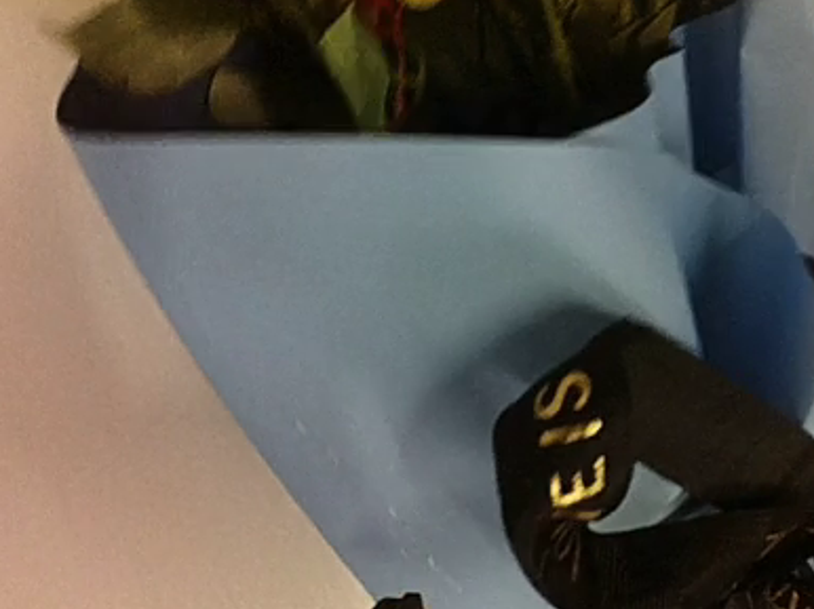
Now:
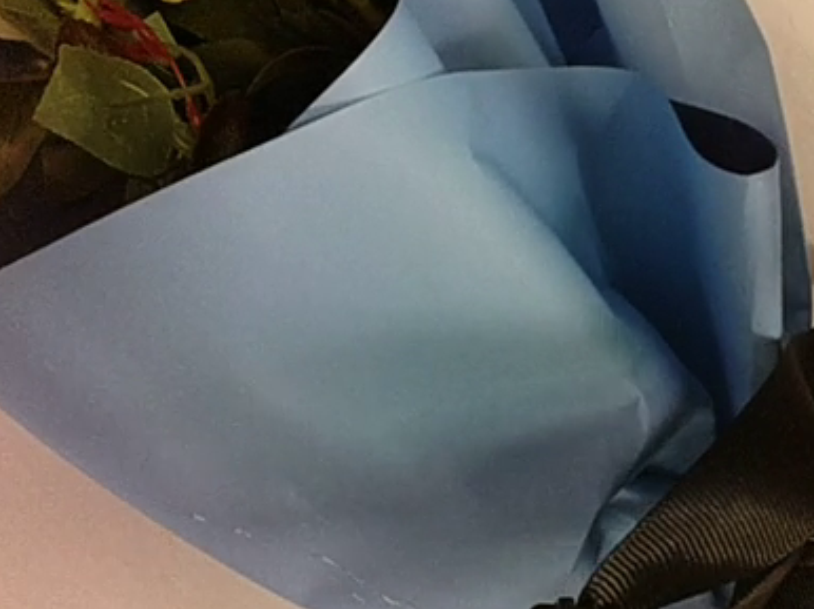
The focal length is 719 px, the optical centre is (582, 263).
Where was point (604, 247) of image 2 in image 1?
[698, 338]
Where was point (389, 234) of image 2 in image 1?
[587, 258]
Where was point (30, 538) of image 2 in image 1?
[42, 406]
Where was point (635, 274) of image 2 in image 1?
[715, 368]
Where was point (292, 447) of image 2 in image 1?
[416, 402]
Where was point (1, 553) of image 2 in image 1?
[4, 407]
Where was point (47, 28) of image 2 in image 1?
out of view
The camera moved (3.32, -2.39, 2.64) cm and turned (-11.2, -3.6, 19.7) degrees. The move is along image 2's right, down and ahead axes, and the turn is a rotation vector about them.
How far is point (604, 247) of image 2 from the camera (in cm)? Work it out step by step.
Same point in image 1: (698, 338)
Lens distortion: small
Without the rotation = (698, 338) rotated by (11.2, 3.6, -19.7) degrees = (739, 148)
Disparity in x = 739 - 604 = 135 px
Pixels from centre = 739 - 582 = 157 px
Depth = (focal length * move right - pixels from centre * move ahead) / disparity = (719 * 3.32 - 157 * 2.64) / 135 = (2387.08 - 414.48) / 135 = 1972.6 / 135 = 14.6 cm
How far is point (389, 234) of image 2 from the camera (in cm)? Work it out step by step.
Same point in image 1: (587, 258)
Lens distortion: small
Without the rotation = (587, 258) rotated by (11.2, 3.6, -19.7) degrees = (606, 109)
Disparity in x = 606 - 389 = 217 px
Pixels from centre = 606 - 582 = 24 px
Depth = (focal length * move right - pixels from centre * move ahead) / disparity = (719 * 3.32 - 24 * 2.64) / 217 = (2387.08 - 63.36) / 217 = 2323.72 / 217 = 10.7 cm
